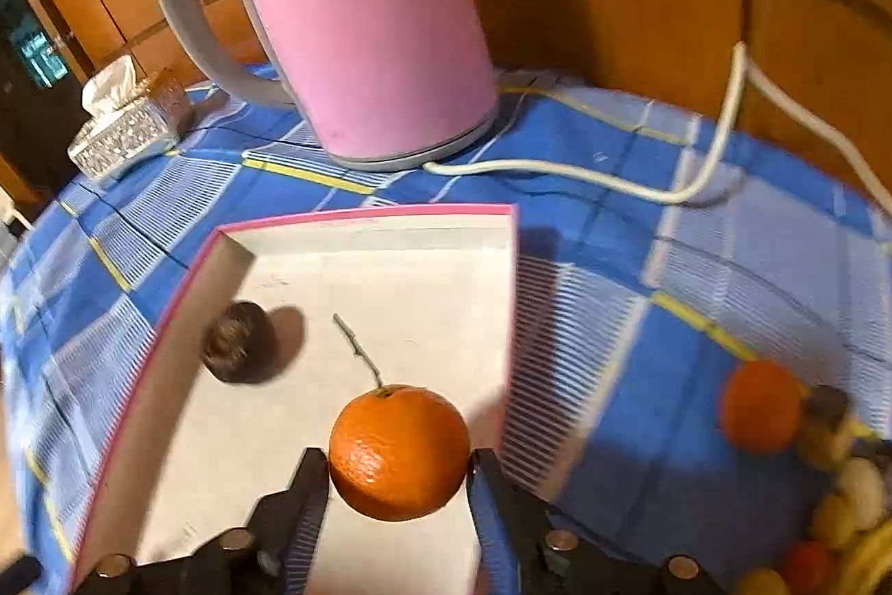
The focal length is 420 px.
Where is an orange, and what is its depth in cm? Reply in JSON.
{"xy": [400, 447], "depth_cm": 10.7}
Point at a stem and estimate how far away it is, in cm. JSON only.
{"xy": [350, 335], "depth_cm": 20.8}
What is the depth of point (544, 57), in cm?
30.6
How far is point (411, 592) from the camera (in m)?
0.139
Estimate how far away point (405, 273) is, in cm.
22.0
